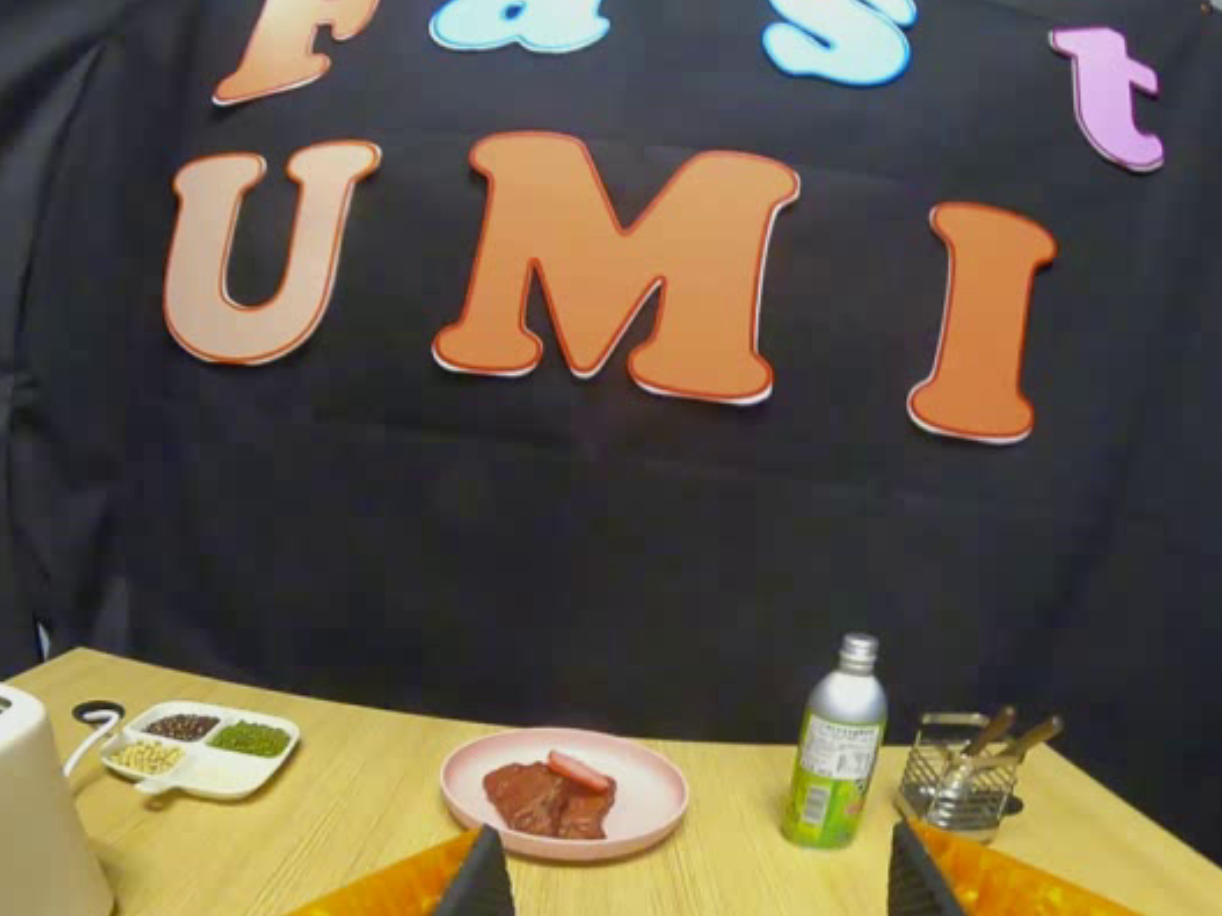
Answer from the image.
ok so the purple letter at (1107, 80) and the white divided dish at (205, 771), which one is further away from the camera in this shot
the purple letter

